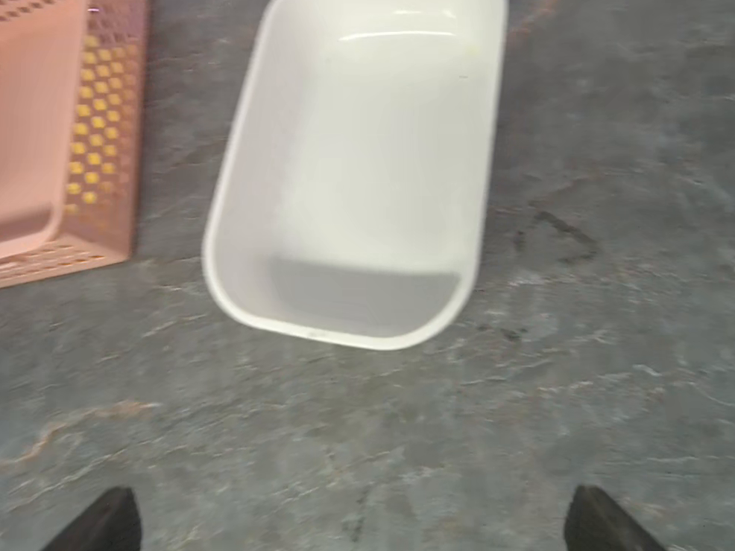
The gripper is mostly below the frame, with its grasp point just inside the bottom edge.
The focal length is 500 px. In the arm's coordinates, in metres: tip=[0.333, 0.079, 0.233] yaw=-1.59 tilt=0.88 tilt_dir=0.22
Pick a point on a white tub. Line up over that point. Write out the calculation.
White tub: pixel (350, 196)
Going straight down, the gripper lands at: (452, 464)
Offset right in the image ≈ -0.056 m
Offset up in the image ≈ 0.164 m
Image right, in the arm's axes = (cos(yaw), sin(yaw)) = (cos(-1.59), sin(-1.59)) = (-0.019, -1.000)
Image up, in the arm's axes = (-sin(yaw), cos(yaw)) = (1.000, -0.019)
Move = offset right × image right + offset up × image up = -0.056 × (-0.019, -1.000) + 0.164 × (1.000, -0.019) = (0.165, 0.053) m
Goal = tip + move = (0.333, 0.079) + (0.165, 0.053) = (0.498, 0.132) m
Length of the move = √(0.165² + 0.053²) = 0.173 m
Lined up before moving (within 0.02 m)? 0.173 ≥ 0.02, so no
